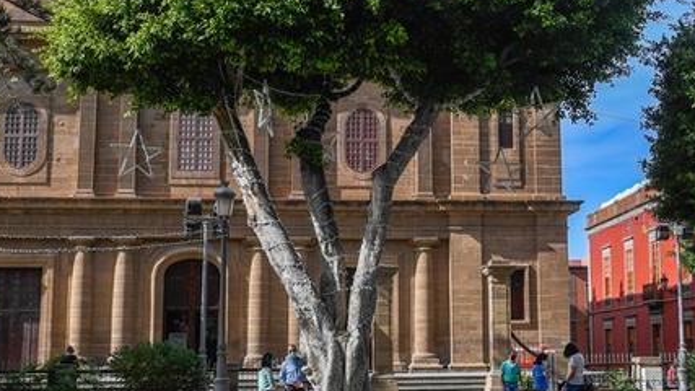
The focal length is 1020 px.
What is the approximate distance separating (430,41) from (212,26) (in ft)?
9.89

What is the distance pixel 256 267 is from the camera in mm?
28737

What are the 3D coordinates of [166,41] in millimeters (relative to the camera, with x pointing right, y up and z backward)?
(-2352, 2018, -13624)

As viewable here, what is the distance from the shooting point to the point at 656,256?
39369 millimetres

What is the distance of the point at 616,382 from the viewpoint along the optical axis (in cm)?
2423

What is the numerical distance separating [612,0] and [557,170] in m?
15.8

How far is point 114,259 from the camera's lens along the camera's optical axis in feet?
95.3

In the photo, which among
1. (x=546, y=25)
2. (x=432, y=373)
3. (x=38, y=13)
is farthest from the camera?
(x=432, y=373)

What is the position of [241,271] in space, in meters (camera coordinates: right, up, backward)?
(-2.96, -2.14, -29.15)

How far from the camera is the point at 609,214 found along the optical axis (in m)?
46.3

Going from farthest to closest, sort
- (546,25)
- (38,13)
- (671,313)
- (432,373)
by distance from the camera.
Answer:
(671,313)
(432,373)
(38,13)
(546,25)

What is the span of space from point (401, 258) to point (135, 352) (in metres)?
9.51

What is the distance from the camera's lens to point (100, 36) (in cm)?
1397

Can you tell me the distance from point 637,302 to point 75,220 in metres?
24.0

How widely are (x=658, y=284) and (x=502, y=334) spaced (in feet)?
51.5

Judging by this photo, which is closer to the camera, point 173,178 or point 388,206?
point 388,206

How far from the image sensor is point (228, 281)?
29.3m

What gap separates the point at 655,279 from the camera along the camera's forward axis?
118 ft

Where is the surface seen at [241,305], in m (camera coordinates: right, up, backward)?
(-2.95, -3.10, -29.02)

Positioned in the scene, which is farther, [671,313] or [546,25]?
[671,313]

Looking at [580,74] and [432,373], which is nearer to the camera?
[580,74]

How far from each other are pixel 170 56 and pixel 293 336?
624 inches

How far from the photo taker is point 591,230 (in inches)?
1953
